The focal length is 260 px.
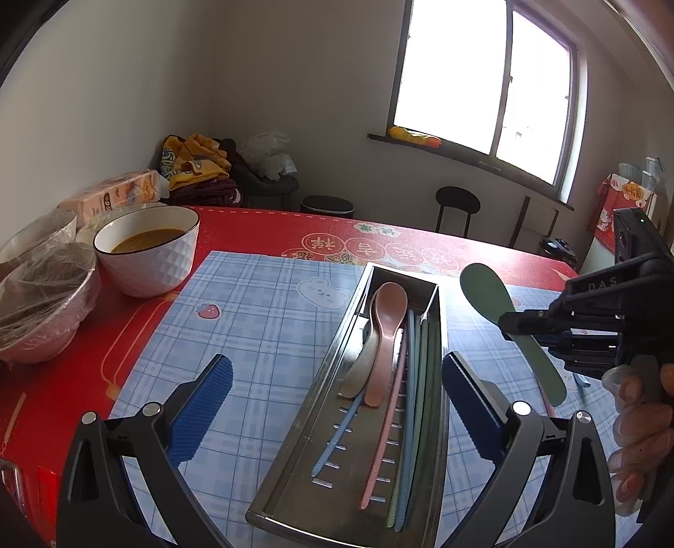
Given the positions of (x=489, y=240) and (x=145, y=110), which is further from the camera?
(x=489, y=240)

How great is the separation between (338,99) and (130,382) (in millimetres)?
1243

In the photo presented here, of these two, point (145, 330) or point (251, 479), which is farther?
point (145, 330)

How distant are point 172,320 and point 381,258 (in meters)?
0.319

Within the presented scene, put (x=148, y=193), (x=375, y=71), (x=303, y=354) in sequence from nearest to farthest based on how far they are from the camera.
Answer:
(x=303, y=354), (x=148, y=193), (x=375, y=71)

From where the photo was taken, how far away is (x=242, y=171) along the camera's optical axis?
2.728ft

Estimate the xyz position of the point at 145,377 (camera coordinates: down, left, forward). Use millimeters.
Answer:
(85, 165, 170)

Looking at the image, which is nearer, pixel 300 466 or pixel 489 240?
pixel 300 466

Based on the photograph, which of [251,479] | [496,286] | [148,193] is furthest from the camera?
[148,193]

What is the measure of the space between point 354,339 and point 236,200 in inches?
25.80

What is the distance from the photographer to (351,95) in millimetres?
971

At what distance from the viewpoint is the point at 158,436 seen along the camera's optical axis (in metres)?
0.051

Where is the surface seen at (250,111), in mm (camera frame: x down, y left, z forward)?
(-785, 394, 977)

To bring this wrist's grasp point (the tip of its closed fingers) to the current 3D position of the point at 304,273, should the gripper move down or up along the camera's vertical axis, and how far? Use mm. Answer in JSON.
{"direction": "up", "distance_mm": 44}

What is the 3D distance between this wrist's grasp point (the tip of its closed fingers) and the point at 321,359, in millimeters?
106

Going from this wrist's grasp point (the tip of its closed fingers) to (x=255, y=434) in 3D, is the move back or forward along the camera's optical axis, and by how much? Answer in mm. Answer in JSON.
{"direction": "forward", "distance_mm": 27}

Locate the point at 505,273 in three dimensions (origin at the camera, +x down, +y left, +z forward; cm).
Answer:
(-1.5, -35.4, 45.6)

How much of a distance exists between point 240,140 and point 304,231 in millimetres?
899

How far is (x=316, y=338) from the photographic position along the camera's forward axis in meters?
0.251

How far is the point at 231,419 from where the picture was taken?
163mm

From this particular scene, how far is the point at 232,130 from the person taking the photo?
3.319 ft

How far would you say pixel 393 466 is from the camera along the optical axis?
0.147 metres

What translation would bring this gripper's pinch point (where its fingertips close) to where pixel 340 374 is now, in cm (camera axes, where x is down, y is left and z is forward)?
(4.7, -0.5, 8.5)

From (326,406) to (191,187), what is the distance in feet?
2.158

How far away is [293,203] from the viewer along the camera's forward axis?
48.08 inches

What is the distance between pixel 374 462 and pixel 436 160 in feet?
4.308

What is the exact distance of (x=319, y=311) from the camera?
0.938 feet
